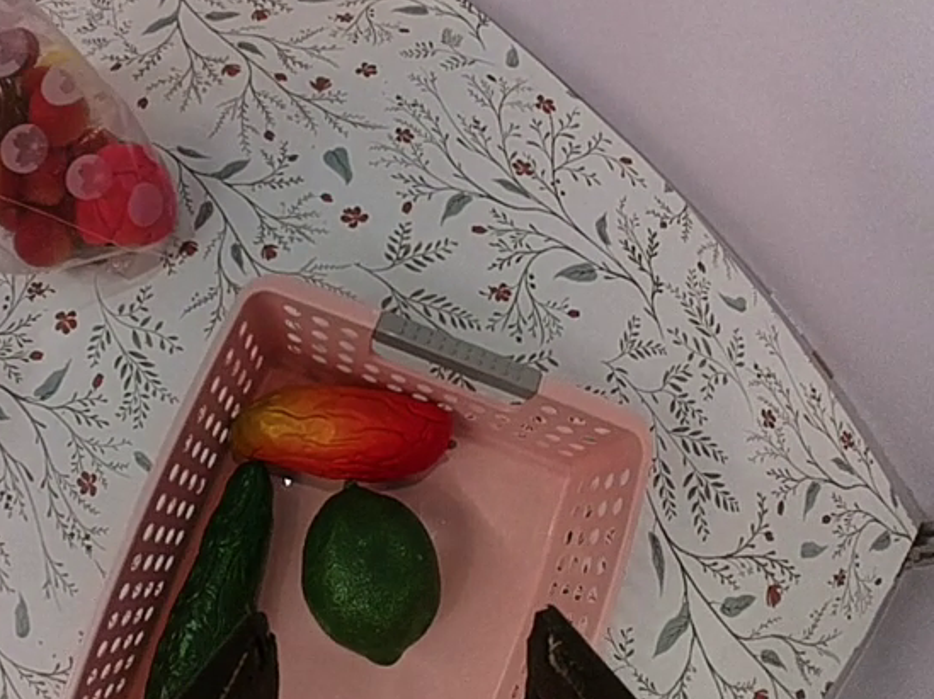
**Question:** Would the gripper need to travel left to come in line with the pink basket at (x=594, y=495), which stays still? Answer yes or no.
**Answer:** no

**Question:** which direction should the gripper slide sideways so it gets farther from the long green cucumber at (x=210, y=589)?
**Answer:** right

**Question:** Hey, how would you shift the red-orange pepper at (x=342, y=431) so it ends up where the long green cucumber at (x=210, y=589) is? Use the camera's left/right, up/down and forward/back.
**Answer:** left by 2.5 inches, down by 2.9 inches, back by 1.1 inches

**Question:** which direction does the long green cucumber at (x=210, y=589) need to be dragged to reach the round green fruit at (x=370, y=570), right or left?
**Answer:** right

**Question:** Compared to the round green fruit at (x=370, y=570), is the red-orange pepper at (x=342, y=431) down or up on screen?
**Answer:** up

